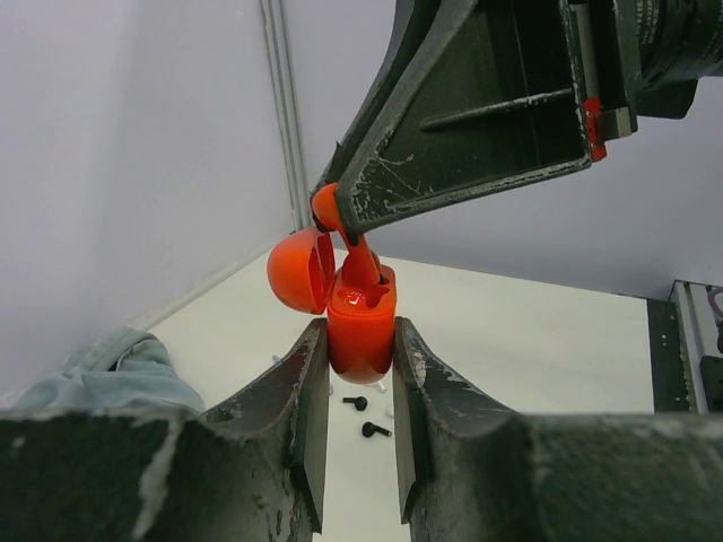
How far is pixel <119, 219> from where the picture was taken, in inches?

25.0

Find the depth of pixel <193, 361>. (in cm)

62.1

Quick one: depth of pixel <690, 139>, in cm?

63.2

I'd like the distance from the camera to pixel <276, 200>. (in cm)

94.6

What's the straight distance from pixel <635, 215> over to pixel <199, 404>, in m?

0.705

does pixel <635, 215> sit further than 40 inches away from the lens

No

